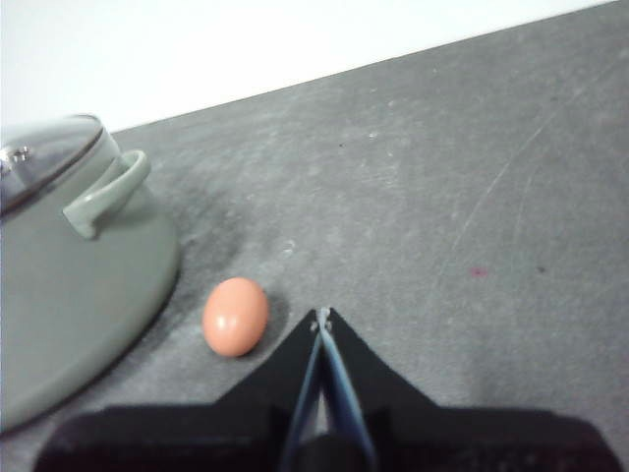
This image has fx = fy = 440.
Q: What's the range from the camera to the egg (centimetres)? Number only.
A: 28.5
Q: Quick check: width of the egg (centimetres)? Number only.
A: 4.3
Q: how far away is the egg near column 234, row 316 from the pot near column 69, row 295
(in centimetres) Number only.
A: 10.3
